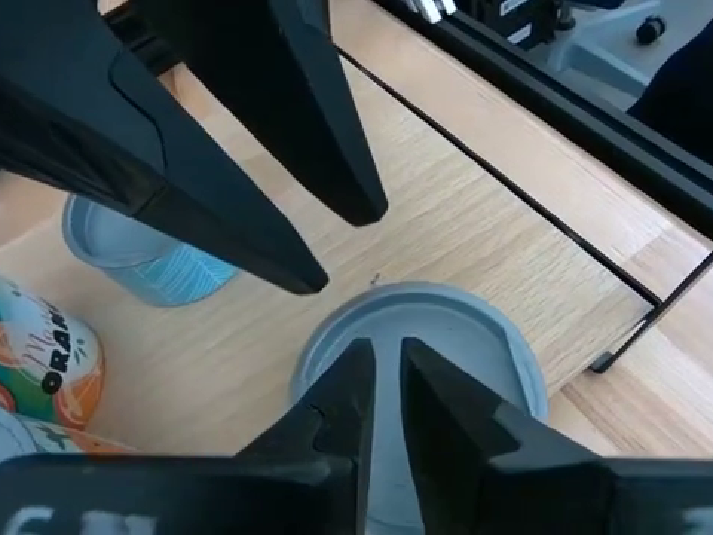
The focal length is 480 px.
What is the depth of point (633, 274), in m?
0.20
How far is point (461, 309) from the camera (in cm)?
13.2
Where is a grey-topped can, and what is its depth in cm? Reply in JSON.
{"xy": [158, 266], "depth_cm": 16.6}
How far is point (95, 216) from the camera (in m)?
0.18
